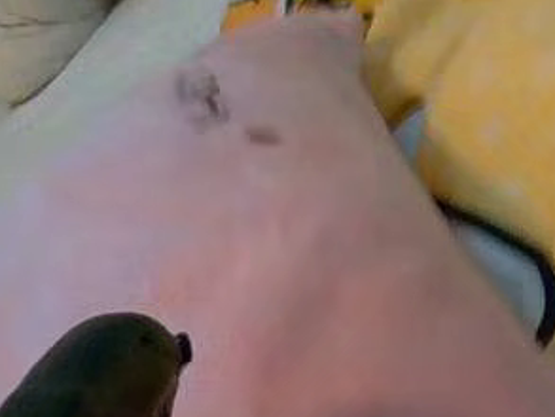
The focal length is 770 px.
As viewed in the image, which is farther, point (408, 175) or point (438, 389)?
point (408, 175)

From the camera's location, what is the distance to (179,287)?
0.197 m

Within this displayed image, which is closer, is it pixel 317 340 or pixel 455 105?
pixel 317 340

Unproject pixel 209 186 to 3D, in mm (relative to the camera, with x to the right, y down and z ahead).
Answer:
(-19, -6, 229)

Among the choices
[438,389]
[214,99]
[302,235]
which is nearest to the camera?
[438,389]

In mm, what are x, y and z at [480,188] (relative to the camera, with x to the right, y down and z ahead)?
(67, -7, 254)

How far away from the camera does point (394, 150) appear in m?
0.257

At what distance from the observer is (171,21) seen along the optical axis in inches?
36.33

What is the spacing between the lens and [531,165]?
0.236 metres

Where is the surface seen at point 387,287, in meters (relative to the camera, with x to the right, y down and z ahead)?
(0.025, 0.018, 0.178)

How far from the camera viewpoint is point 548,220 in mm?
219

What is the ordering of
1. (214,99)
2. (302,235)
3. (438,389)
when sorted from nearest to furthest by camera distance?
1. (438,389)
2. (302,235)
3. (214,99)

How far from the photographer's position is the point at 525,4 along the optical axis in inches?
11.40

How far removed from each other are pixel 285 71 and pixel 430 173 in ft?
0.214

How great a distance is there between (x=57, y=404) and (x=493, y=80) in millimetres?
231

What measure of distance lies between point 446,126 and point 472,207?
0.145 feet

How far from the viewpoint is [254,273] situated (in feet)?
0.619

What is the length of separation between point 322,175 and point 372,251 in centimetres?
4.0

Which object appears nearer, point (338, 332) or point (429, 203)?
point (338, 332)

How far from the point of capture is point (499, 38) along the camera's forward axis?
11.33 inches

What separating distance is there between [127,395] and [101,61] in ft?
3.271

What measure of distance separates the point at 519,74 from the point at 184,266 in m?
0.138

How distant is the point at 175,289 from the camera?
7.78 inches
